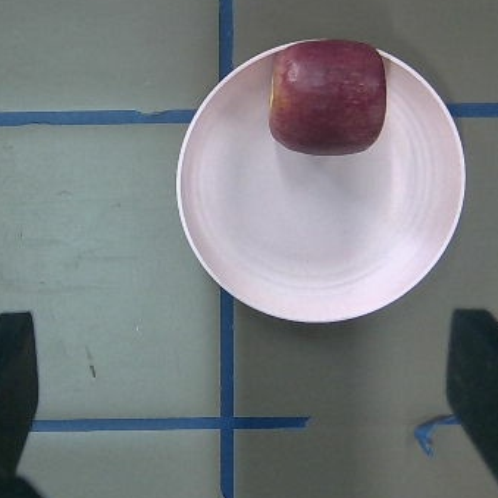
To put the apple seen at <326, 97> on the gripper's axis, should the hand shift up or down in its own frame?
Up.
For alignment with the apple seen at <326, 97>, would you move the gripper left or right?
Right.
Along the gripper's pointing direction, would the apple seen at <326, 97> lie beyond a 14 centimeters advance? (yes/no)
Yes.
